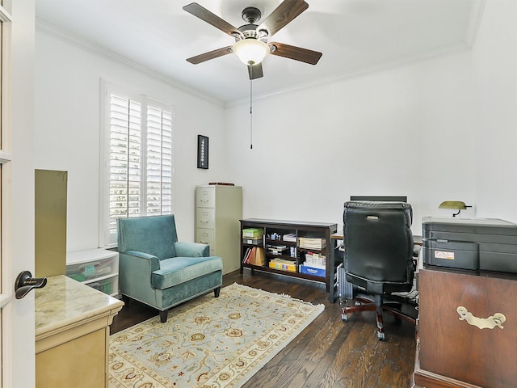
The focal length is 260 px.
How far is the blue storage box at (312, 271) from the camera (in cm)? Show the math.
Opposite edges: (299, 268), (325, 273)
Real size ~ 34.2 cm
Size in the image = sqrt((325 - 299)**2 + (273 - 268)**2) = 26 px
Depth = focal length * real size / size in the image = 260 * 34.2 / 26 = 342.0 cm
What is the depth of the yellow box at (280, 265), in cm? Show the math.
Opposite edges: (268, 262), (296, 267)
Real size ~ 39.2 cm
Size in the image = sqrt((296 - 268)**2 + (267 - 262)**2) = 28 px
Depth = focal length * real size / size in the image = 260 * 39.2 / 28 = 364.0 cm
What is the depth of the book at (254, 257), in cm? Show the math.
Opposite edges: (242, 261), (265, 261)
Real size ~ 33.8 cm
Size in the image = 265 - 242 = 23 px
Depth = focal length * real size / size in the image = 260 * 33.8 / 23 = 382.1 cm
